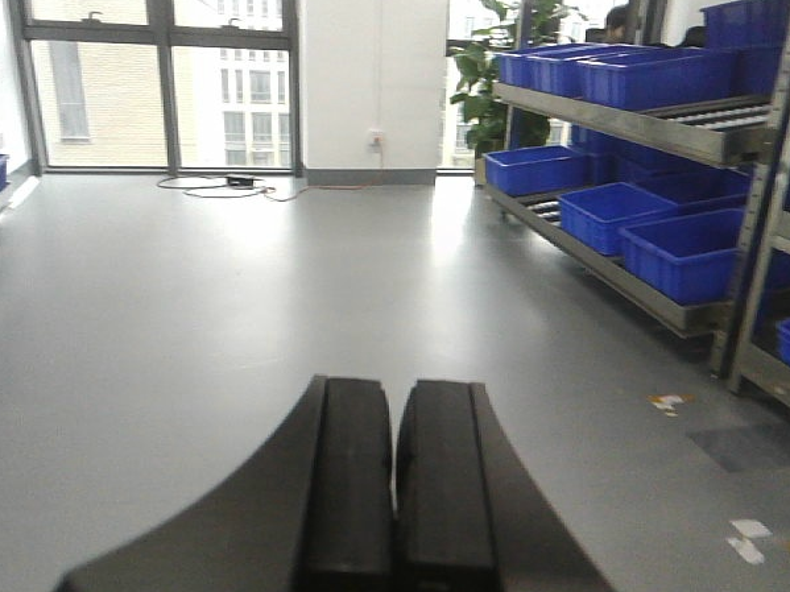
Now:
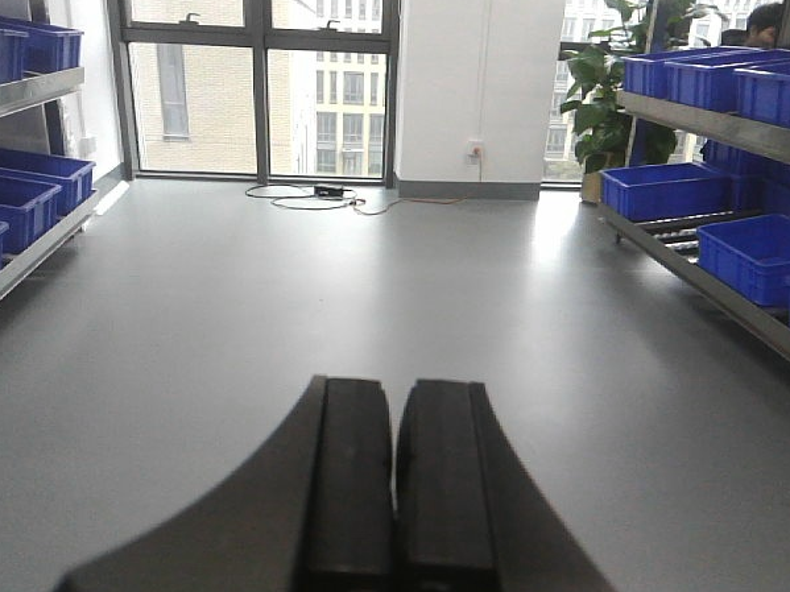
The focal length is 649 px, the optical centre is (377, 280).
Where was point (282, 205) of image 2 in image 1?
[195, 194]
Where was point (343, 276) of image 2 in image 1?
[258, 258]
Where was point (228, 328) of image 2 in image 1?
[152, 307]
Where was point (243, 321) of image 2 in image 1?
[165, 300]
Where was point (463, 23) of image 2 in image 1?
[359, 21]
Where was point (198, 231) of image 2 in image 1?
[112, 223]
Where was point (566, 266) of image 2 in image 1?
[461, 242]
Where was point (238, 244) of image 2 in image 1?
[153, 234]
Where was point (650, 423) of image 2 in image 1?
[528, 361]
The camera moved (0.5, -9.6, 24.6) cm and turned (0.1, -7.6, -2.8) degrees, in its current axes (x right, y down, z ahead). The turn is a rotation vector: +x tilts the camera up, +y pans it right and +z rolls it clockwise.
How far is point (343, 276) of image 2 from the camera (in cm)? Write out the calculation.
Same point in image 1: (258, 258)
Lens distortion: small
With the camera's turn undone = (258, 258) rotated by (-0.1, 7.6, 2.8) degrees = (347, 256)
Shift in y = 256 − 276 = -20 px
Pixels from centre = 256 − 280 = -24 px
Depth = (focal length × move down − pixels from centre × move ahead) ÷ shift = (649 × (-9.6) − (-24) × 24.6) ÷ (-20) = (-6230.4 − (-590.4)) ÷ (-20) = -5640 ÷ (-20) = 282.0 cm
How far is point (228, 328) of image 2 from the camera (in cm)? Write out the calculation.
Same point in image 1: (152, 307)
Lens distortion: small
With the camera's turn undone = (152, 307) rotated by (-0.1, 7.6, 2.8) degrees = (244, 299)
Shift in y = 299 − 328 = -29 px
Pixels from centre = 299 − 280 = 19 px
Depth = (focal length × move down − pixels from centre × move ahead) ÷ shift = (649 × (-9.6) − 19 × 24.6) ÷ (-29) = (-6230.4 − 467.4) ÷ (-29) = -6697.8 ÷ (-29) = 231.0 cm
